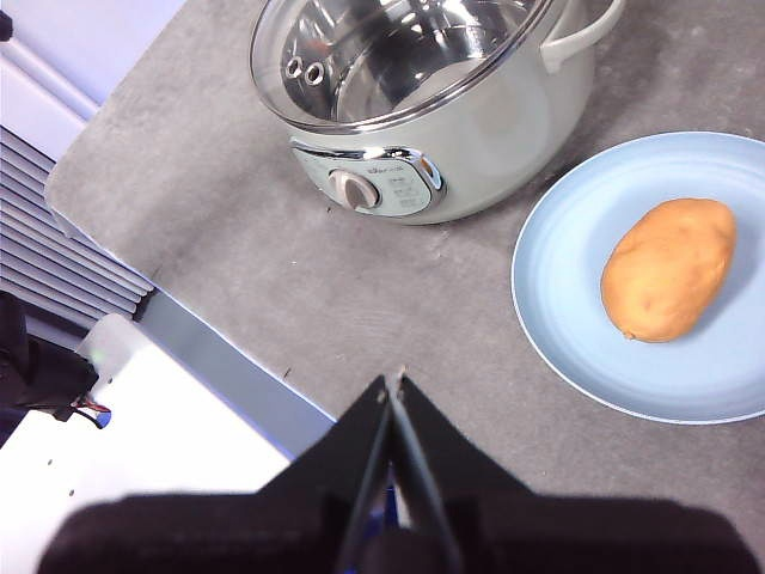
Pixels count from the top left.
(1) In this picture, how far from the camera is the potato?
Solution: Approximately 306 mm.
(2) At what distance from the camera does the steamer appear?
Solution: 352 mm, roughly.
